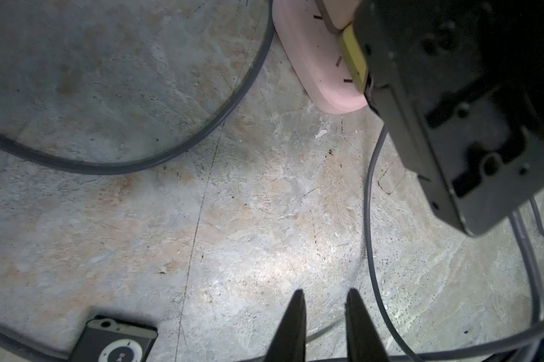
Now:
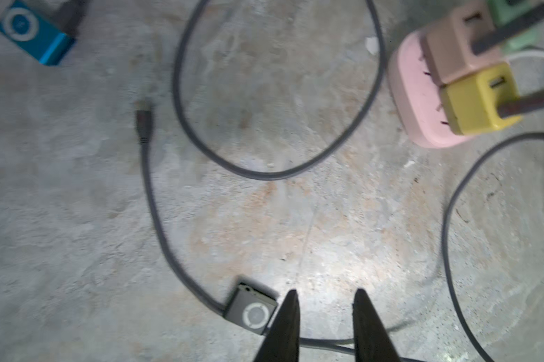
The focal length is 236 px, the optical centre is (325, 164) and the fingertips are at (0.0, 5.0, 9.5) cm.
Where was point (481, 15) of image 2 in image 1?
out of view
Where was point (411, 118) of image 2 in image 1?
[307, 77]
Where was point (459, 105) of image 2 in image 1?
[356, 52]
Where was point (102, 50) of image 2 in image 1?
out of view
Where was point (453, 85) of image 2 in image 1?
[347, 27]
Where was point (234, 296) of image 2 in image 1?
[80, 339]
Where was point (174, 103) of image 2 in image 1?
out of view
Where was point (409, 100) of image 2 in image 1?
[300, 53]
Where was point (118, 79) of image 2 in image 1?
out of view
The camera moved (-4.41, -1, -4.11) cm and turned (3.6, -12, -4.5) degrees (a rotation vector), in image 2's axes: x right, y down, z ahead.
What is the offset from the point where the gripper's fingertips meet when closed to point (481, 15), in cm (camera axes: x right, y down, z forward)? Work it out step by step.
Same point in image 1: out of view, so can't triangulate
Depth ≈ 15.2 cm
Right of the camera ≈ 10.1 cm
Down from the camera ≈ -9.0 cm
From the fingertips = (right, down, depth) - fingertips = (10.1, -9.0, 15.2) - (0.0, 5.0, 9.5) = (10.1, -14.0, 5.7) cm
If I closed now, would that point be between the fingertips? no
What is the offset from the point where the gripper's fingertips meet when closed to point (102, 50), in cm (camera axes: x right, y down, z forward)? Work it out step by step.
Same point in image 1: out of view, so can't triangulate
Depth ≈ 19.8 cm
Right of the camera ≈ -18.7 cm
Down from the camera ≈ -9.0 cm
From the fingertips = (right, down, depth) - fingertips = (-18.7, -9.0, 19.8) - (0.0, 5.0, 9.5) = (-18.7, -14.0, 10.3) cm
If I closed now, would that point be between the fingertips? no
